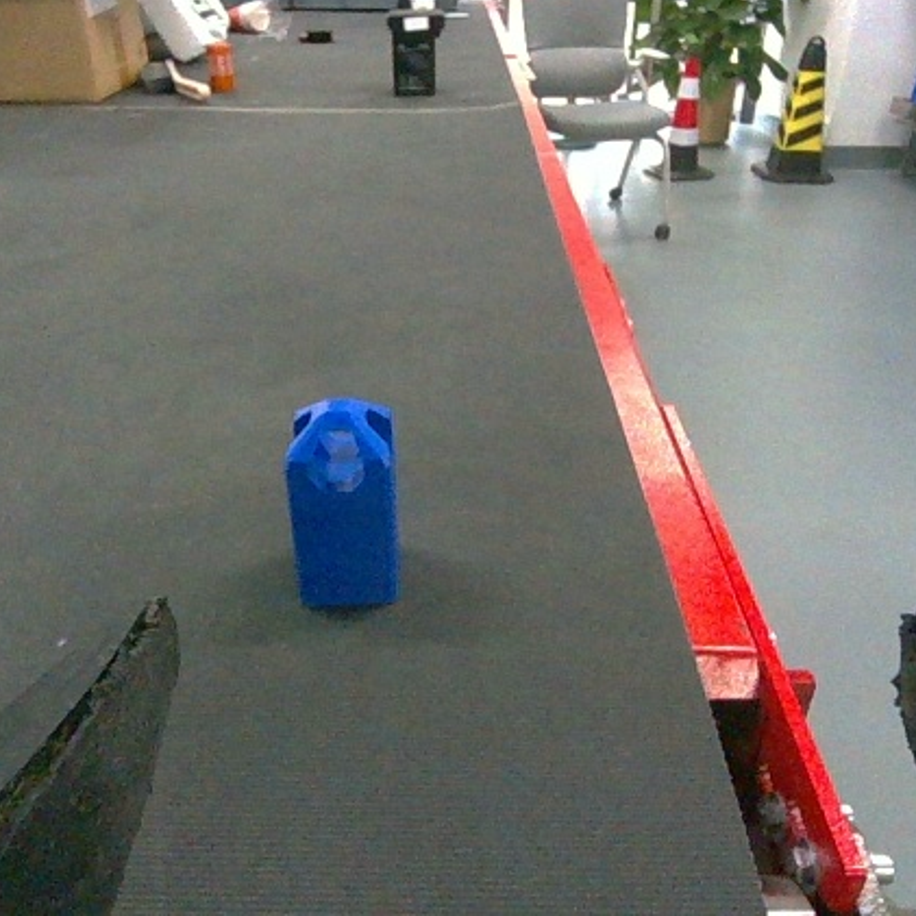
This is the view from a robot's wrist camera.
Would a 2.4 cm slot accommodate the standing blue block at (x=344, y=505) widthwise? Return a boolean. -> false
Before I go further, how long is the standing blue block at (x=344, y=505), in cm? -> 10.0 cm
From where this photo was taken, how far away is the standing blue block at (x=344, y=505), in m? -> 0.379 m
